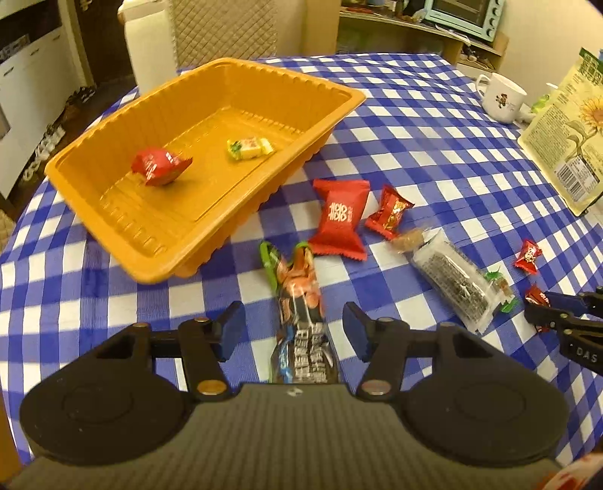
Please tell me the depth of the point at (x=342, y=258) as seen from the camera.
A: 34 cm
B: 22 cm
B
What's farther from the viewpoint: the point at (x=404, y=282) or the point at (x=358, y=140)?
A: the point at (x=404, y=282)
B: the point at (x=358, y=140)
B
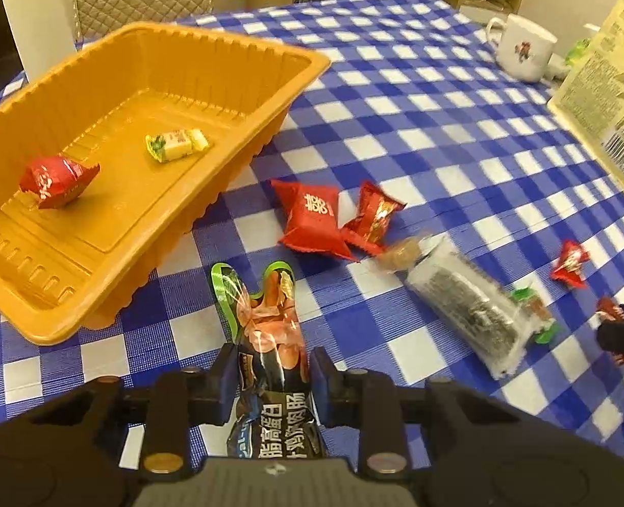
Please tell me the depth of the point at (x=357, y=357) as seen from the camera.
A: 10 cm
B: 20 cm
B
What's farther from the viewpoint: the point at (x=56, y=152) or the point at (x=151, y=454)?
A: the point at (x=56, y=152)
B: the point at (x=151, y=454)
A
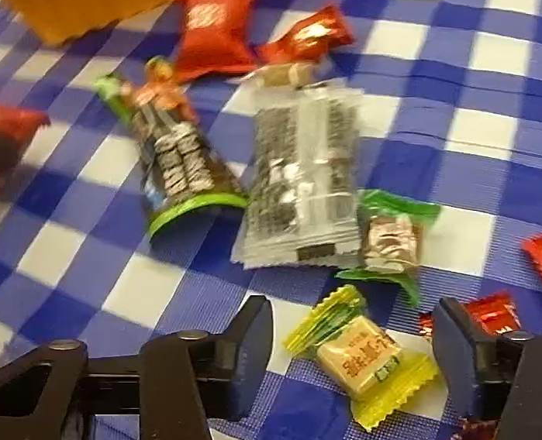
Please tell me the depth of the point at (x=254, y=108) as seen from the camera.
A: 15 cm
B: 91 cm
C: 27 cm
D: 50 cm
C
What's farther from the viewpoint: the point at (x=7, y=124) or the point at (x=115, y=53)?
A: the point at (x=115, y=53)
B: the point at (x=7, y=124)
A
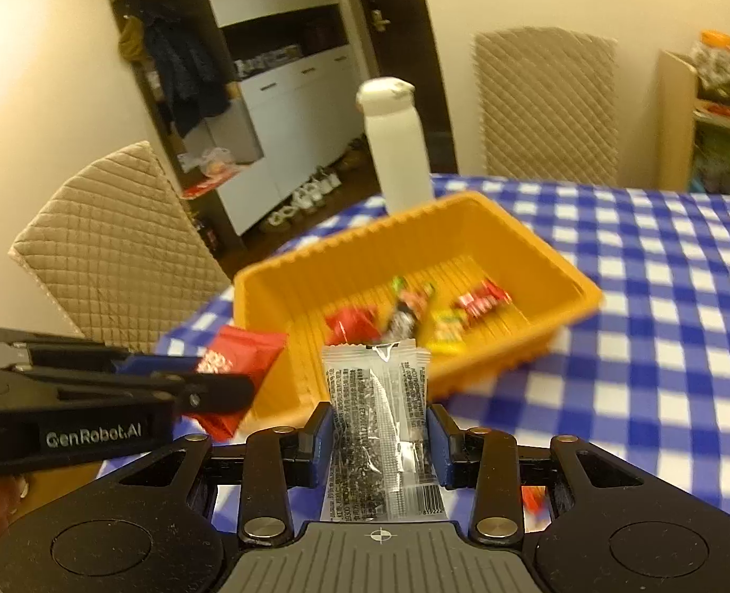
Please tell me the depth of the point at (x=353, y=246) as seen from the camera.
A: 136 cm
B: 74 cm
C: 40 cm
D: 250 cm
C
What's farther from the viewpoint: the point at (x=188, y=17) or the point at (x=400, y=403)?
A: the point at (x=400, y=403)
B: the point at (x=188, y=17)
B
